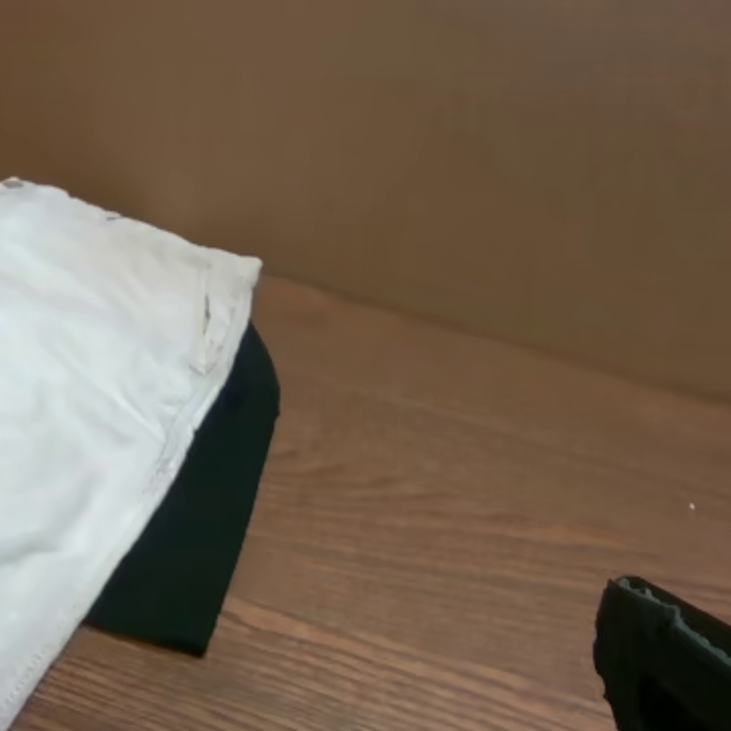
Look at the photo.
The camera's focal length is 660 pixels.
1. How much should the end effector move right or left, up or down, and forward or back to get to the black garment at pixel [157, 606]?
left by 5.7 cm / down by 14.5 cm / forward by 13.8 cm
